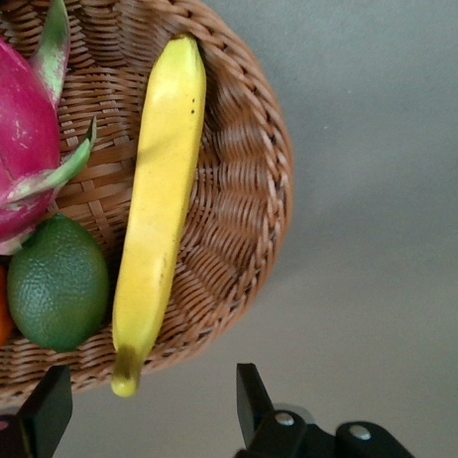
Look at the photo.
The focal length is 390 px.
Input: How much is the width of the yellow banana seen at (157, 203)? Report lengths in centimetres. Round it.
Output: It measures about 3 centimetres.
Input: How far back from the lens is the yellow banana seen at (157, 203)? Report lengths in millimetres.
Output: About 226 millimetres from the camera.
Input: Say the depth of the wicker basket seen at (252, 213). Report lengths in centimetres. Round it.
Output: Looks like 23 centimetres.
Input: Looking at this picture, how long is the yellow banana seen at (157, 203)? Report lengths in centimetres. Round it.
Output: It measures roughly 19 centimetres.
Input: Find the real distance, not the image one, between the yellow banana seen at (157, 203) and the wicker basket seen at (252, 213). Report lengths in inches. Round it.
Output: About 2 inches apart.
